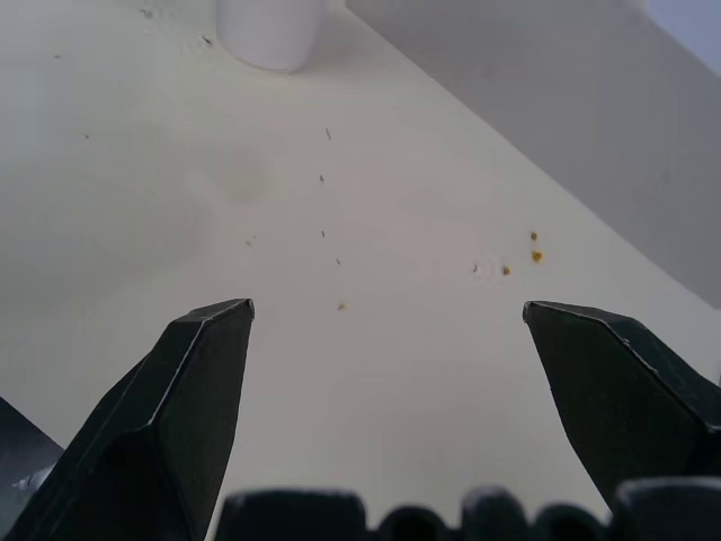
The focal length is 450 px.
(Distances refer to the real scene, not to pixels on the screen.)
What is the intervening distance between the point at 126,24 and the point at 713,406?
418 millimetres

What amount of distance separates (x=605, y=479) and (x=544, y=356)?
0.026 metres

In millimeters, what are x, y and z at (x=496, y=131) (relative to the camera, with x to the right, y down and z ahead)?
(154, -150, 481)

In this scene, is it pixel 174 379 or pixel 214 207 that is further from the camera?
pixel 214 207

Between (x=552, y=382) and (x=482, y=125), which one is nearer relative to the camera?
(x=552, y=382)

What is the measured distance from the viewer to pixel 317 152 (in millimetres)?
361

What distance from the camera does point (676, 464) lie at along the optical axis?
6.2 cm

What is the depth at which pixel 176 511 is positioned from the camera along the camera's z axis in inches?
2.49

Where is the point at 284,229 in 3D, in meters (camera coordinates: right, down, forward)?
(-0.050, -0.029, 0.319)

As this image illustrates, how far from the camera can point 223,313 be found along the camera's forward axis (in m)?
0.086

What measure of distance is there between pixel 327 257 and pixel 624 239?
0.360 metres

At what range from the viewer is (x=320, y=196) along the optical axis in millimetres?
342

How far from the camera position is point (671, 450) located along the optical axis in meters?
0.063

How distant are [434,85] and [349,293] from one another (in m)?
0.281

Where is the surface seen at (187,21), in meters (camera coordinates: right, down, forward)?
(-0.139, -0.206, 0.368)

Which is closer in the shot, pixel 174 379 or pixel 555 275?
pixel 174 379

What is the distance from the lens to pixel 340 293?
313 millimetres

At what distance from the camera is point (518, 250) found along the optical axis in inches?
15.94

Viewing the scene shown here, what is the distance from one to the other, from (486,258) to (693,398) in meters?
0.328

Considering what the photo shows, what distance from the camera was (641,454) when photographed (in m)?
0.068

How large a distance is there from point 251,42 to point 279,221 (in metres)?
0.136

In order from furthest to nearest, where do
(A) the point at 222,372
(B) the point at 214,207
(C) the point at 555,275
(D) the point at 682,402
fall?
1. (C) the point at 555,275
2. (B) the point at 214,207
3. (A) the point at 222,372
4. (D) the point at 682,402

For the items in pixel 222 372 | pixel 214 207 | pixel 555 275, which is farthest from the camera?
pixel 555 275
